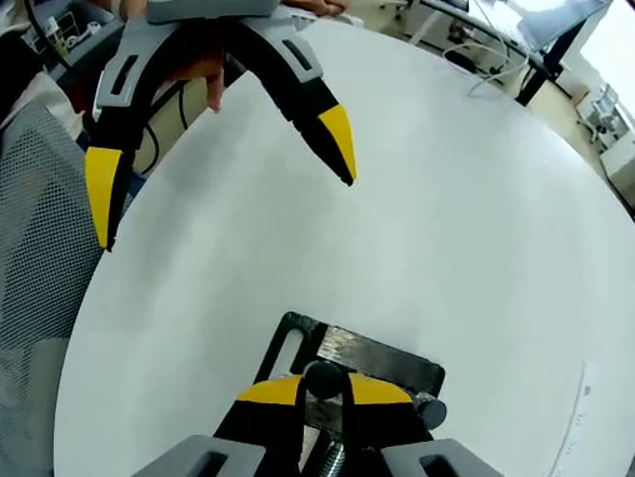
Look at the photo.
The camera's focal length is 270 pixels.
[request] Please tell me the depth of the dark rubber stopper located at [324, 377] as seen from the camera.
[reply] About 11.5cm
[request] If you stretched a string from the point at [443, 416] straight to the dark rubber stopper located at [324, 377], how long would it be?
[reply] About 7.6cm
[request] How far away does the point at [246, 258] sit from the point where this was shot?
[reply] About 20.5cm
